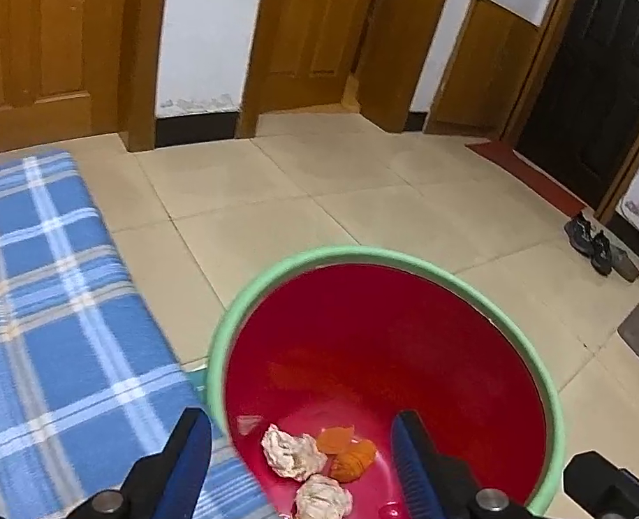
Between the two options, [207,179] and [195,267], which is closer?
[195,267]

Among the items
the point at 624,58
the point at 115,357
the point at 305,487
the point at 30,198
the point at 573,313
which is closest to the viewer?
the point at 115,357

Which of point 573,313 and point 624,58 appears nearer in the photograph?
point 573,313

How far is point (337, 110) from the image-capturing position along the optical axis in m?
2.31

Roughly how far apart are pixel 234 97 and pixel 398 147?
87.9 centimetres

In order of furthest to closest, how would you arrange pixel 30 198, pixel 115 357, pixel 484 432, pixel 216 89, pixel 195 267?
pixel 216 89
pixel 195 267
pixel 484 432
pixel 30 198
pixel 115 357

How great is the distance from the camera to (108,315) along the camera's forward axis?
0.710 feet

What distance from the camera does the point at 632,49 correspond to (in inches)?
73.16

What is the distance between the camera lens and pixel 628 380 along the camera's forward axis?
114.8 cm

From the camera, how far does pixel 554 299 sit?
1.38 meters

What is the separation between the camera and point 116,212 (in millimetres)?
1198

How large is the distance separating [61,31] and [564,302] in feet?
6.83

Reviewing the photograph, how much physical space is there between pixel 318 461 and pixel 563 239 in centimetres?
183.0

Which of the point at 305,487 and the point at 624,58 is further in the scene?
the point at 624,58

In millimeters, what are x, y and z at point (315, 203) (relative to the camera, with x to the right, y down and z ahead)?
(-14, -192, 1464)

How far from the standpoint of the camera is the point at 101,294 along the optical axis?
8.88 inches

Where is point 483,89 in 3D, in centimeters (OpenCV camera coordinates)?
(100.3, -106.8, 236.7)

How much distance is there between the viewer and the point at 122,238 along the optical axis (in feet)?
3.67

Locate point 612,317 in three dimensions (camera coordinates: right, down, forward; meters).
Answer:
(1.176, 0.195, 1.417)

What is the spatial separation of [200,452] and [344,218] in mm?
1352

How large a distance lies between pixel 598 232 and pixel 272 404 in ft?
6.35

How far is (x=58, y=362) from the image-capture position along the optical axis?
0.608ft

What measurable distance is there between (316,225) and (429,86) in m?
1.31
